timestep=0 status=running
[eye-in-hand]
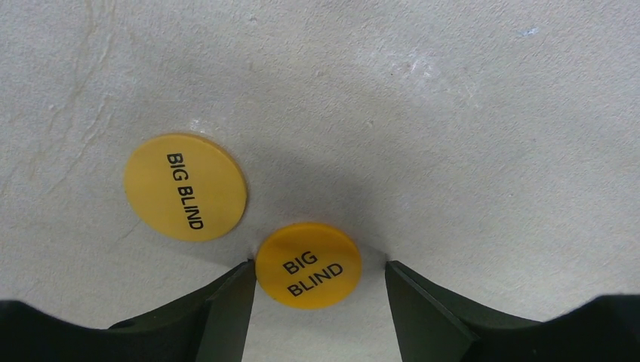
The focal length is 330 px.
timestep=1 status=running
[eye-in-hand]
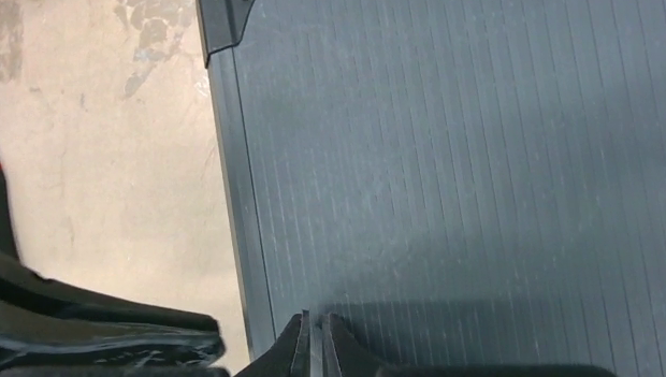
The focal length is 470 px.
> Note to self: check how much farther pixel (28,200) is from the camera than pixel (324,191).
10.6 inches.
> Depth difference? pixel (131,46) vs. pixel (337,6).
7.9 inches.
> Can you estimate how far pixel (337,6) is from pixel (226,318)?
9.0 inches.
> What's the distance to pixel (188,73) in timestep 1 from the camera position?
12.7 inches.
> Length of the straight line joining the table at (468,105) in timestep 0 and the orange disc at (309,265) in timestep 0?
3.7 inches.
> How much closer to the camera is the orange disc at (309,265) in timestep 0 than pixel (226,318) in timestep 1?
6.3 inches.
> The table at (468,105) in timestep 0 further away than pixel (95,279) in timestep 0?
No.
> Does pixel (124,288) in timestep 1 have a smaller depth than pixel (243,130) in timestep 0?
No.
